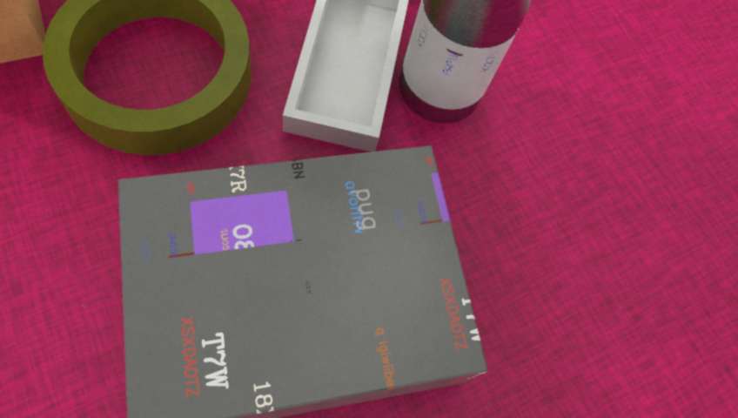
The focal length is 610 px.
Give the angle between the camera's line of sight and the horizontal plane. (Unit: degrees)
66
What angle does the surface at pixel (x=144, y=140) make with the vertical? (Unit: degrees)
0
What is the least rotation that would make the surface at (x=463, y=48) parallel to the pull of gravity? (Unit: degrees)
1
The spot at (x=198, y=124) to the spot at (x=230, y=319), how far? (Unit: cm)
11
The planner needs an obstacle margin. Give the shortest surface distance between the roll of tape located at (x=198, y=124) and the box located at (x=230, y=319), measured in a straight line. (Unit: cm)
3
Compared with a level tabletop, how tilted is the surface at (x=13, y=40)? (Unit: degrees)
90
